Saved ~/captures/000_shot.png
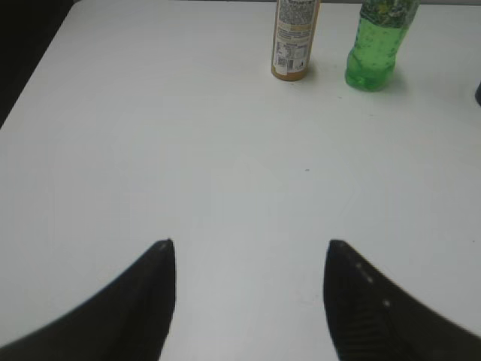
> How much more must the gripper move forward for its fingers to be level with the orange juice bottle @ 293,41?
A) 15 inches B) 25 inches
A) 15 inches
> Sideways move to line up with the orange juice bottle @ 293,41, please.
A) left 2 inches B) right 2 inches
B) right 2 inches
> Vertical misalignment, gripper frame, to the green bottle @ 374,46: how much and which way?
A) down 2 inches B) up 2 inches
B) up 2 inches
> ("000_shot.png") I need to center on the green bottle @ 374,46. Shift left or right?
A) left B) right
B) right
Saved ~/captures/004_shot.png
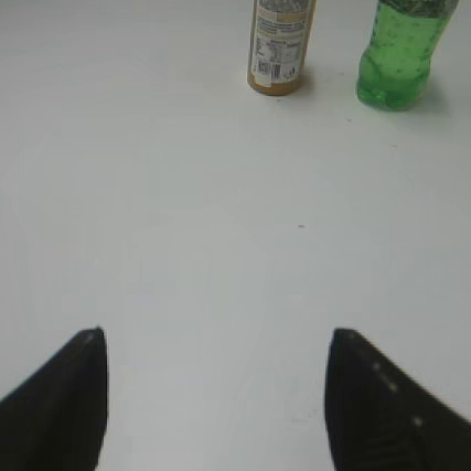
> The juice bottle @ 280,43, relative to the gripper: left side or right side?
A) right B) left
A) right
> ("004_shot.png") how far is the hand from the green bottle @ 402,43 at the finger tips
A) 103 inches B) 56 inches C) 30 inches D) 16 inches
D) 16 inches
